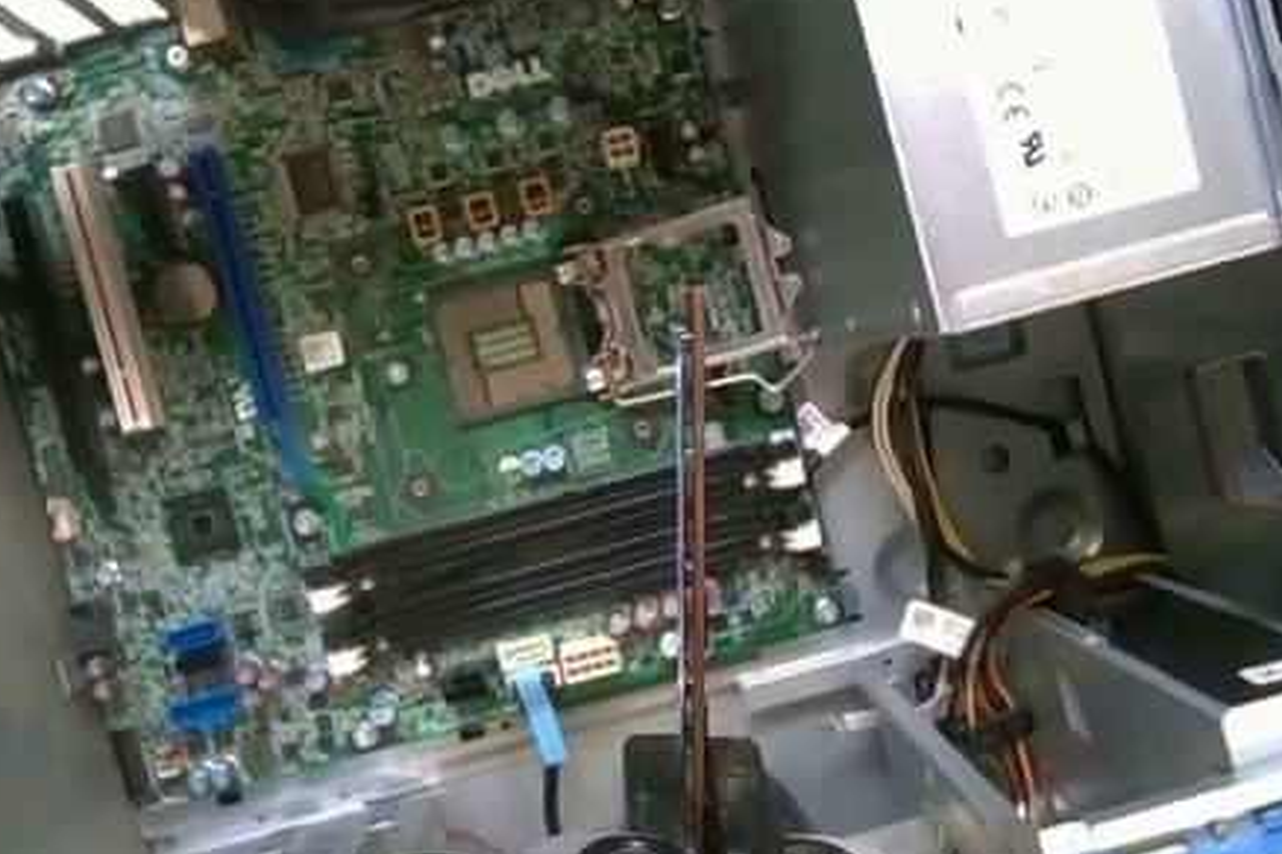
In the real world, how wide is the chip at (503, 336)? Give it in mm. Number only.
39
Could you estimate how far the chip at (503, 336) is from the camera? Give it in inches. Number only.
14.8
